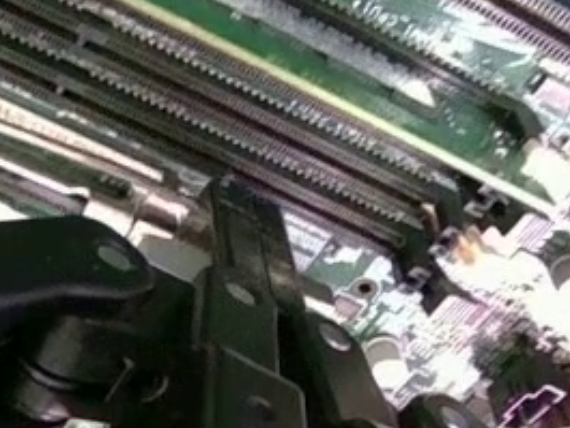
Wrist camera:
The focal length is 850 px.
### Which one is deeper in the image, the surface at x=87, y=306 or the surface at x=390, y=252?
the surface at x=390, y=252

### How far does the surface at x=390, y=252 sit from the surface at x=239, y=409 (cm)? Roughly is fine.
about 8 centimeters

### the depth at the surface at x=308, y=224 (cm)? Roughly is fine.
about 17 centimeters

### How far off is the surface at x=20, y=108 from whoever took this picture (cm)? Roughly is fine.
about 15 centimeters

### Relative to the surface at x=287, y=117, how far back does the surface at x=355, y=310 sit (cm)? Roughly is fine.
about 3 centimeters

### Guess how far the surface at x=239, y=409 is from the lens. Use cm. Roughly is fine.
about 9 centimeters

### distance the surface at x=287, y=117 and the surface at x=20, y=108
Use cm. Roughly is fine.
about 5 centimeters

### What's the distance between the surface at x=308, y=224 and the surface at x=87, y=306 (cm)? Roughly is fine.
about 8 centimeters

